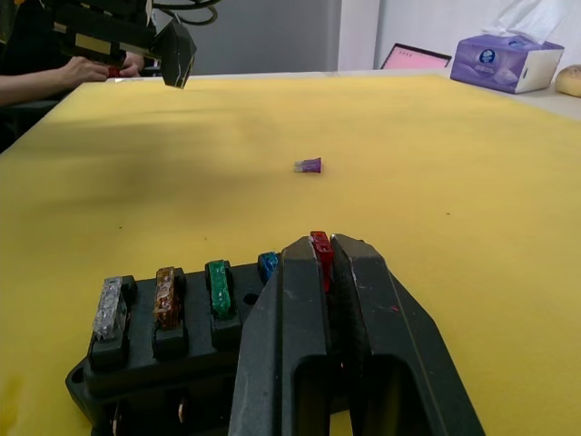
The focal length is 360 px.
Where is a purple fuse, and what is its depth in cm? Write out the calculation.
Position in the image: (311, 165)
Endpoints: (294, 165), (321, 165)
Span in pixels = 321 - 294 = 27 px
True span ~ 1.8 cm
Depth = focal length * true span / span in pixels = 360 * 1.8 / 27 = 24.0 cm
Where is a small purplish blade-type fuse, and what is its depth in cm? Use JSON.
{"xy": [110, 320], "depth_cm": 9.4}
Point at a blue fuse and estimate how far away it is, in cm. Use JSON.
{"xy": [267, 259], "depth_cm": 11.3}
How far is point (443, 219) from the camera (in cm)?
18.4
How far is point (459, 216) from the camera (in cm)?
18.6
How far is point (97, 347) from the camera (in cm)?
8.8
